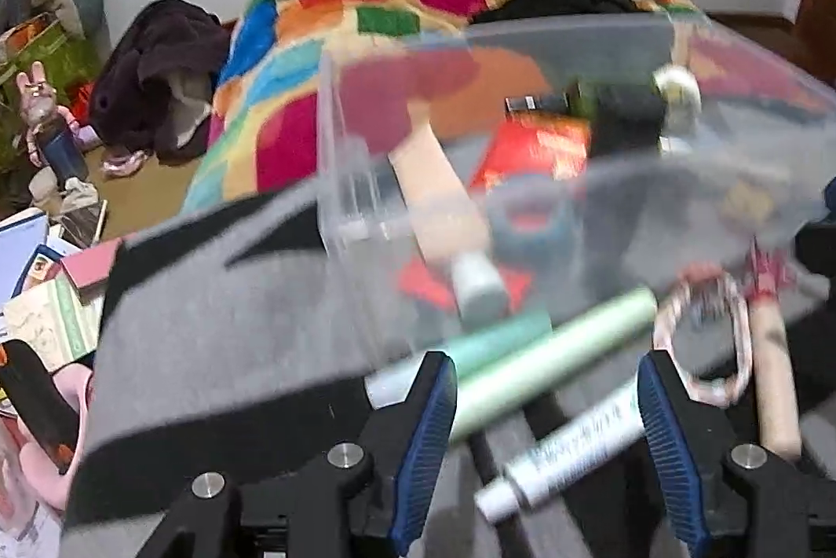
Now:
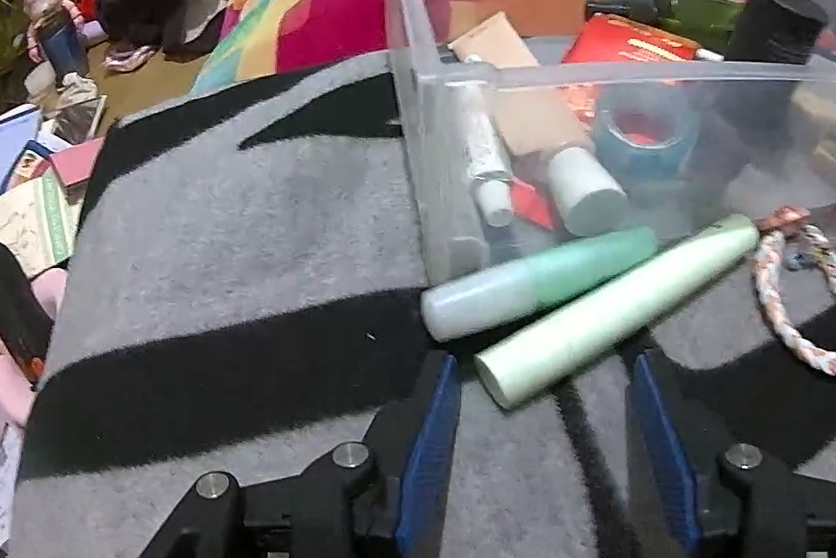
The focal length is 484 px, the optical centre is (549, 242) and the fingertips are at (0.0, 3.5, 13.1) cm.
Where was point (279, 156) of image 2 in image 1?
[256, 272]
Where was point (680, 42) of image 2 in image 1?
[582, 128]
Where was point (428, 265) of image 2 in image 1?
[370, 354]
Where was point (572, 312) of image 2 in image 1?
[477, 382]
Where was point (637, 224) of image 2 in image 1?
[532, 309]
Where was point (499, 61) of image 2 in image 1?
[418, 181]
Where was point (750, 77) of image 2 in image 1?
[616, 173]
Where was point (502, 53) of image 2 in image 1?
[427, 166]
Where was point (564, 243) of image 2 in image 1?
[466, 332]
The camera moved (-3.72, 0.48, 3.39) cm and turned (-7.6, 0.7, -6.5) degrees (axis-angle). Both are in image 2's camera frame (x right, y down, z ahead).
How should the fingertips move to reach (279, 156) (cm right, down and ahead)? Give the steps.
Same point in image 1: (256, 272)
Lens distortion: too large to triangulate
Depth by eye: about 15.8 cm
Right of the camera: about -10.1 cm
Down from the camera: about -3.2 cm
From the fingertips = (right, down, depth) - fingertips = (-10.1, -3.2, 15.8) - (0.0, 3.5, 13.1) = (-10.1, -6.7, 2.7) cm
Between the fingers? no
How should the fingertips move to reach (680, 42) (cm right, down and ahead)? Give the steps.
Same point in image 1: (582, 128)
Lens distortion: too large to triangulate
Depth by eye: about 21.1 cm
Right of the camera: about 6.2 cm
Down from the camera: about -9.5 cm
From the fingertips = (right, down, depth) - fingertips = (6.2, -9.5, 21.1) - (0.0, 3.5, 13.1) = (6.2, -13.0, 8.0) cm
Between the fingers? no
